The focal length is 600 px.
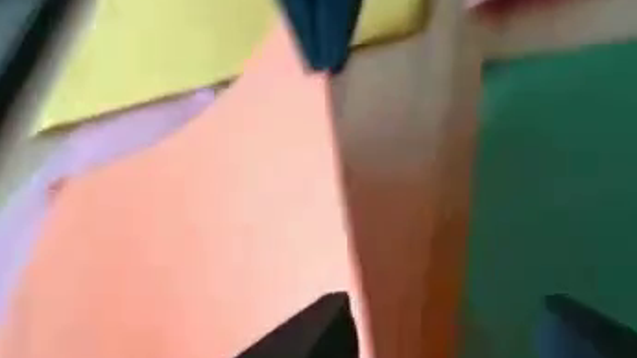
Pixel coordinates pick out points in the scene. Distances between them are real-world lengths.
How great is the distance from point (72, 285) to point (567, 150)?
0.272 m

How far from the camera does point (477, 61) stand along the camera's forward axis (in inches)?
11.01

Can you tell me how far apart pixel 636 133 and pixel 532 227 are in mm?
54

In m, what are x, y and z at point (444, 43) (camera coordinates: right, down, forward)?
(0.064, -0.068, 0.299)

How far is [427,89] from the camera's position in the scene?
28.7 centimetres

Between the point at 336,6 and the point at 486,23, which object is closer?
the point at 336,6

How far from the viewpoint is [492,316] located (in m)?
0.206

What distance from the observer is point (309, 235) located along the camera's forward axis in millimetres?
262

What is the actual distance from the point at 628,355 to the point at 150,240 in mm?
289

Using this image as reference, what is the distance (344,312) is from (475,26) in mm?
232

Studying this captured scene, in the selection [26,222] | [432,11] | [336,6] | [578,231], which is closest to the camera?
[336,6]

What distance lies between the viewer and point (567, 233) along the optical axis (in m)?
0.207

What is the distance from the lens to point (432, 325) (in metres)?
0.217

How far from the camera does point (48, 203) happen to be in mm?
403

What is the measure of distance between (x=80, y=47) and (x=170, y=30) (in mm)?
105

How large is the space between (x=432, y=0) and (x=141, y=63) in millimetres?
225

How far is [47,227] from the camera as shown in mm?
387

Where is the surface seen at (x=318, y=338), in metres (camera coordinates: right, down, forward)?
(0.000, 0.022, 0.083)

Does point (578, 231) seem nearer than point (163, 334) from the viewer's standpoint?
Yes

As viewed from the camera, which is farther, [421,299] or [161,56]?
[161,56]

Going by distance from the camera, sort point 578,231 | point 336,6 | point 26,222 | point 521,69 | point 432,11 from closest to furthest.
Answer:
point 336,6, point 578,231, point 521,69, point 432,11, point 26,222

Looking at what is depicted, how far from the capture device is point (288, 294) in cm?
26.0

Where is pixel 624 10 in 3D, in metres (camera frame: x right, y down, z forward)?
(0.134, -0.074, 0.250)
